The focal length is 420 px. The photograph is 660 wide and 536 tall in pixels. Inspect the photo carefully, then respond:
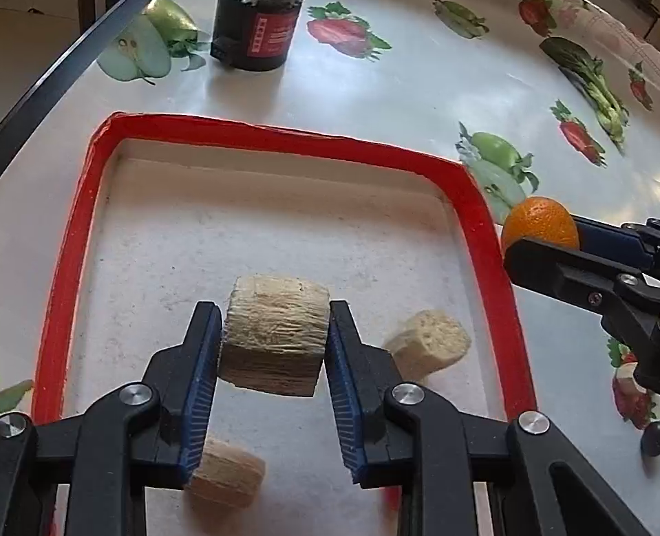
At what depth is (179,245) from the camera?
0.613 feet

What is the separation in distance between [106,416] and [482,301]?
0.198 metres

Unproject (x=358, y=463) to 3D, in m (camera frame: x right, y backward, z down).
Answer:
(0.006, -0.074, 0.037)

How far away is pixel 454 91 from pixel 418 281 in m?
0.198

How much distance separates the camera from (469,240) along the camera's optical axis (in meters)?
0.237

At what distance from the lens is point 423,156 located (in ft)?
0.754

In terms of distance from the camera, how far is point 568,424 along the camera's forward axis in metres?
0.217

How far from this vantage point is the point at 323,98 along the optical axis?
0.274 m

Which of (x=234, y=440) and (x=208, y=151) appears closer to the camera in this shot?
(x=234, y=440)

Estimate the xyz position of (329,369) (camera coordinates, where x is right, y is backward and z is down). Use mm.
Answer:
(0, -107, 26)

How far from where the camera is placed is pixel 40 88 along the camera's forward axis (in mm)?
193

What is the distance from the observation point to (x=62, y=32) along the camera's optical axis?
3.937 feet

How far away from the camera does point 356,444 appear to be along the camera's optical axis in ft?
0.256

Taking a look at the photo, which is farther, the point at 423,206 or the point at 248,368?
the point at 423,206

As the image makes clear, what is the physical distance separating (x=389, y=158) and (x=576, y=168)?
0.765 ft

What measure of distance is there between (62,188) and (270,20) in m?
0.164

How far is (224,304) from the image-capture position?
0.598 ft

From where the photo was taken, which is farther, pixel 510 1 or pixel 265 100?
pixel 510 1

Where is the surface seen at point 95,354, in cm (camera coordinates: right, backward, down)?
(-9.4, -15.3, 3.9)

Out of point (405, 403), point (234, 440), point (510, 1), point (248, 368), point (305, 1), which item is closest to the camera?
point (405, 403)

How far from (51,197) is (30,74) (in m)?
1.417

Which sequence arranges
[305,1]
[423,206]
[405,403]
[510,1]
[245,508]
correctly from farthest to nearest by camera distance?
[510,1] → [305,1] → [423,206] → [245,508] → [405,403]

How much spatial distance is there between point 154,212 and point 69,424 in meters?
0.136
